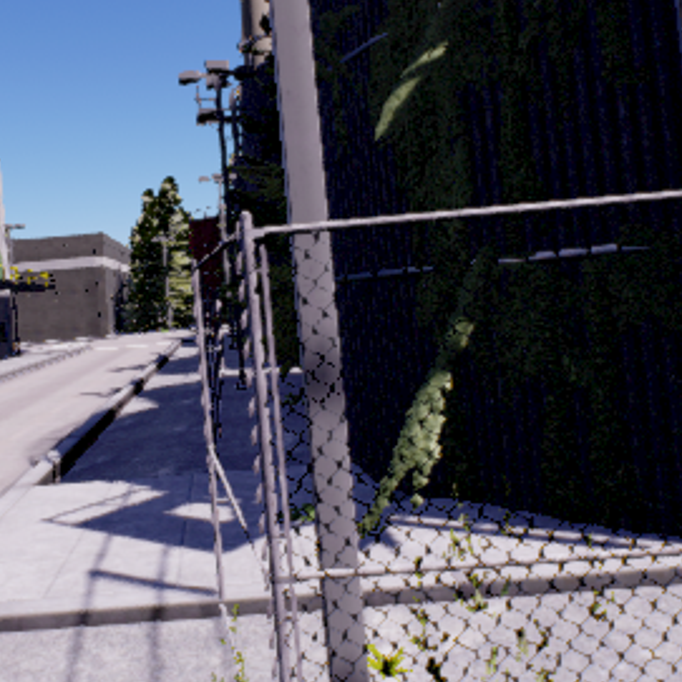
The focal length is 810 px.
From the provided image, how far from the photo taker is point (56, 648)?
261 inches

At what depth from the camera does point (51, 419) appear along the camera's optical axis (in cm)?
2171

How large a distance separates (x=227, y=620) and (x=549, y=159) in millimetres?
5695

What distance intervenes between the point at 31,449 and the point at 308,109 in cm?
1507

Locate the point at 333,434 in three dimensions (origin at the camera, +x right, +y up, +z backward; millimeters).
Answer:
(-76, -438, -4044)

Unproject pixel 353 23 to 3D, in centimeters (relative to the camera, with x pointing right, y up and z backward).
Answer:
(11, 445, -1111)

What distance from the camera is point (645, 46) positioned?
8.26 meters

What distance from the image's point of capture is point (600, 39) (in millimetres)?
8483

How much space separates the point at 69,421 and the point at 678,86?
17.2 meters

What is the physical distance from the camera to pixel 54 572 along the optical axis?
8067mm

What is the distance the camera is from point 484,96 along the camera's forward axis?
9.43 meters

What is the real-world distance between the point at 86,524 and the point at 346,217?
5.63 metres

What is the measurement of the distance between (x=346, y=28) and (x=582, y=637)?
825 centimetres

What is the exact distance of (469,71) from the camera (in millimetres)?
9394

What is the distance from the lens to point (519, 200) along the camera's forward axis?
9.19 metres

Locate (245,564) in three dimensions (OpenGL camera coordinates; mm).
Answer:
(-1022, -2190, -8159)

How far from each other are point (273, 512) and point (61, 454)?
39.2 feet

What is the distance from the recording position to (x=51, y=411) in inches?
921
